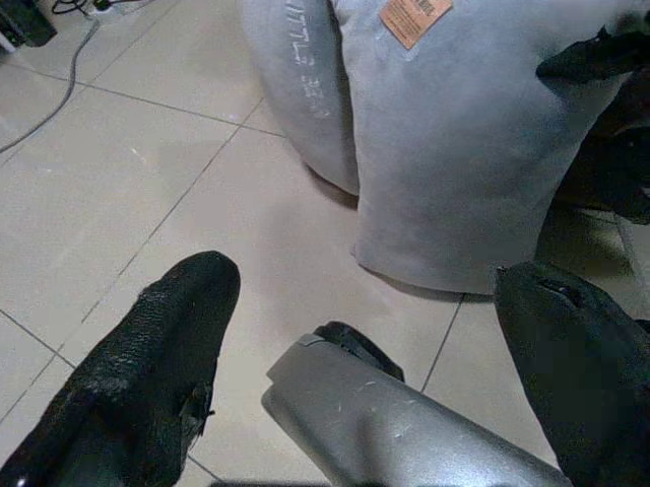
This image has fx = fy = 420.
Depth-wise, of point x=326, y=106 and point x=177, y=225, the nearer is point x=326, y=106.
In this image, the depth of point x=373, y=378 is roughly 221 millimetres.
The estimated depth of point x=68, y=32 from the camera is 1230 millimetres.
